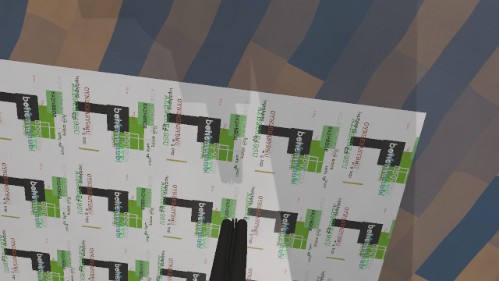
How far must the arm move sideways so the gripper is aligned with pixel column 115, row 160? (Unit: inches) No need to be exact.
3 in left.

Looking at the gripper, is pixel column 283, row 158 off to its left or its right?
Right.

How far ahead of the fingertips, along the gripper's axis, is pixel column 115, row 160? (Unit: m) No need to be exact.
0.03 m.

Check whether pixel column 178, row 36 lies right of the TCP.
Nope.

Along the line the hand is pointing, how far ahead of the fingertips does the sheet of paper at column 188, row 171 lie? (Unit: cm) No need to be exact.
3 cm.

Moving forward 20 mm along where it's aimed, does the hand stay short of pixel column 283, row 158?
Yep.

